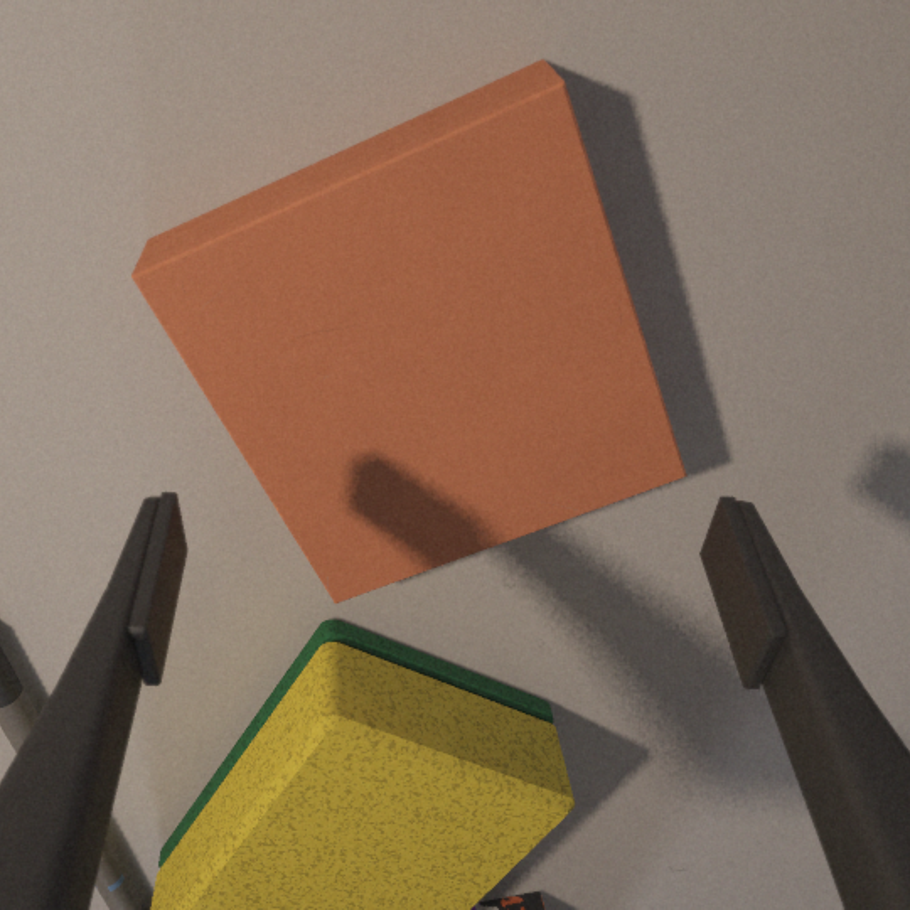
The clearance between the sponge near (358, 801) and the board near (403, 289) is 1.8 cm.
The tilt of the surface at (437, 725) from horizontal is 90°.
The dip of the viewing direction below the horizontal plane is 56°.
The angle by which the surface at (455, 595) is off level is 0°.
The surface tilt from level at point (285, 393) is 0°.
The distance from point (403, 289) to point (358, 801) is 10.8 cm.
